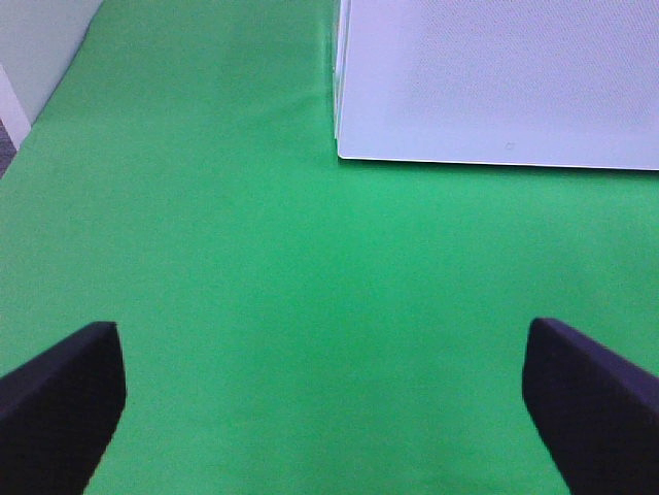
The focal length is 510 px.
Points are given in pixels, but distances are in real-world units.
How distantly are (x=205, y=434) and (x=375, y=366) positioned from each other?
13.2 cm

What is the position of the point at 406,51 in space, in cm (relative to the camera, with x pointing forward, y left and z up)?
(44.4, -6.8, 15.1)

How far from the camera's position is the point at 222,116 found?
23.31 inches

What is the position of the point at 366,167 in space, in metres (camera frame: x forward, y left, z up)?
(0.542, -0.041, 0.061)

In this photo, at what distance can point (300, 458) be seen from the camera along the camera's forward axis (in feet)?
1.138

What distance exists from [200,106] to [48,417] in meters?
0.551

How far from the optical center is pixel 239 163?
1.772 feet

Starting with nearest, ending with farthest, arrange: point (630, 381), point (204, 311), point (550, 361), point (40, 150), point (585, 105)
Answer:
point (630, 381)
point (550, 361)
point (204, 311)
point (585, 105)
point (40, 150)

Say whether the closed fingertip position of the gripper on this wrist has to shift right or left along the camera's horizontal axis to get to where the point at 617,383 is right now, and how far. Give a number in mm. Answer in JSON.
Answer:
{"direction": "right", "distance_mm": 50}

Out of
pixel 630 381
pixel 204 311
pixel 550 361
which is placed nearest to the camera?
pixel 630 381

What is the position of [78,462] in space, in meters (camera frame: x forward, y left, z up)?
(0.100, 0.049, -0.046)

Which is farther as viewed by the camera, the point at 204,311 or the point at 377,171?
the point at 377,171

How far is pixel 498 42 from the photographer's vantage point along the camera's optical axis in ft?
1.440

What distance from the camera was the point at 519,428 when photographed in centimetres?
36.4

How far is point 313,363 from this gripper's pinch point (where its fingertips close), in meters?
0.282

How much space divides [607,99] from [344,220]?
269 millimetres

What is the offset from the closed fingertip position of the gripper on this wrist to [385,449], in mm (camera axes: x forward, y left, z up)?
(231, -40, -122)

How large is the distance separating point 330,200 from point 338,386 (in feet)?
0.631

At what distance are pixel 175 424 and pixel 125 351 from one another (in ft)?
0.244

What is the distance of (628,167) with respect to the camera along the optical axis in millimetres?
537

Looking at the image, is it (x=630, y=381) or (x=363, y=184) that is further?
(x=363, y=184)

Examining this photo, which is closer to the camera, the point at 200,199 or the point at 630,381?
the point at 630,381

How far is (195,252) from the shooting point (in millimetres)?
460

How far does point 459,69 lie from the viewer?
0.457 meters

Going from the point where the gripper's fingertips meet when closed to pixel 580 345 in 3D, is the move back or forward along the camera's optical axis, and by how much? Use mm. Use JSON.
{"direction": "back", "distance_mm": 19}

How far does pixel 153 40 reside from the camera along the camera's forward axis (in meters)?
0.697

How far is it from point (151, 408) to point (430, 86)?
13.96 inches
